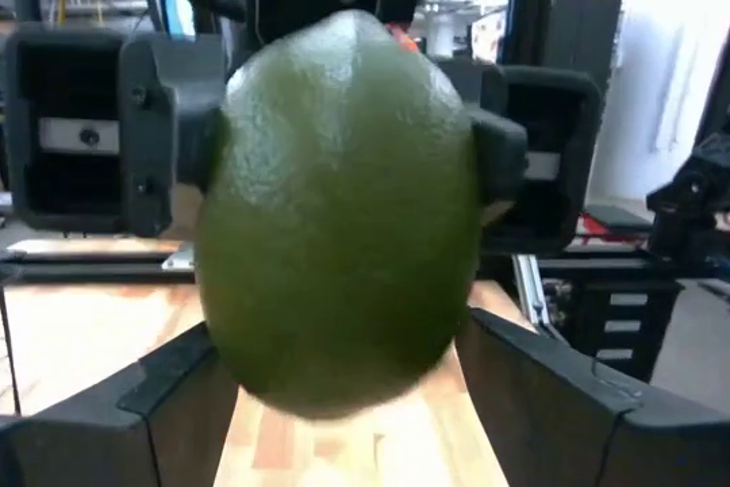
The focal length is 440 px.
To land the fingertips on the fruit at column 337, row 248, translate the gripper 0.6 cm to the left, 3.2 cm up and 3.2 cm back.
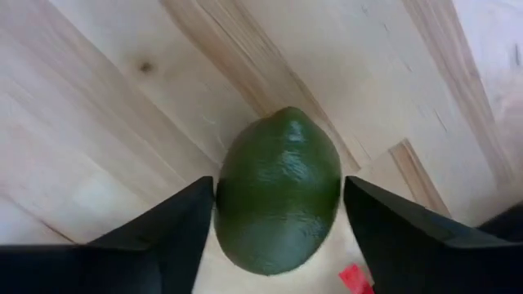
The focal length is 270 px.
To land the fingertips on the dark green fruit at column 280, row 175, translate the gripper 0.3 cm to the left, 1.1 cm up and 0.9 cm back.
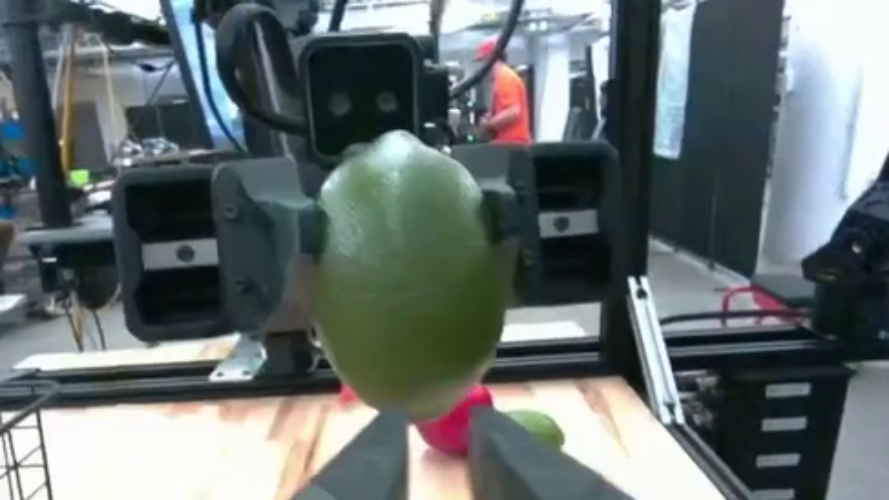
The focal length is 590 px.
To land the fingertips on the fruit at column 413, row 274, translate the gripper 0.4 cm to the left, 2.0 cm up and 3.6 cm forward.
